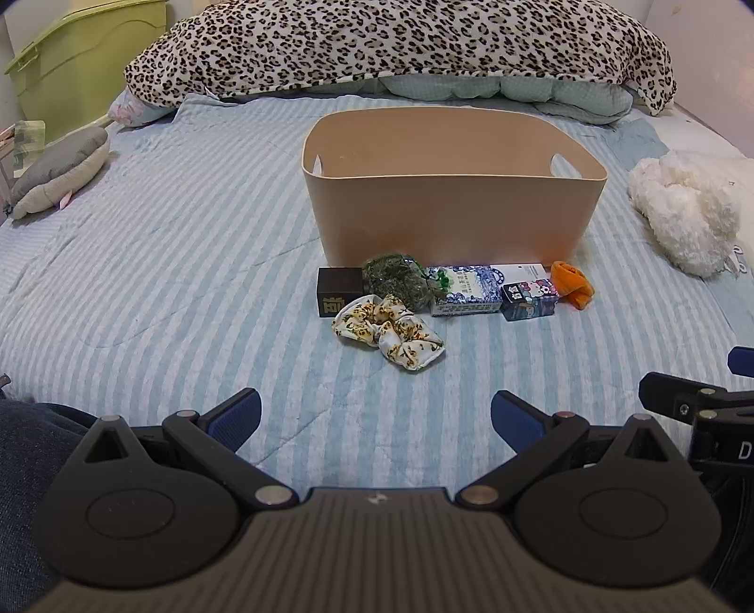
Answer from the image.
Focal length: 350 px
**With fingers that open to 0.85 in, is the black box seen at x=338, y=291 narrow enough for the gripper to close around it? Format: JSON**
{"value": false}

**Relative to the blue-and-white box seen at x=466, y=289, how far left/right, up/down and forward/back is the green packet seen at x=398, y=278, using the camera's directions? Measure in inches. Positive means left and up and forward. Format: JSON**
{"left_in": 2, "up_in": 0, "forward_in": 0}

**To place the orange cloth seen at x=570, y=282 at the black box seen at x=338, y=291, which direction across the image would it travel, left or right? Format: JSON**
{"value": "left"}

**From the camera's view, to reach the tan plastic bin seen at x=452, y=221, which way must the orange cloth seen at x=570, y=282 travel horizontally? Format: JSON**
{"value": "left"}

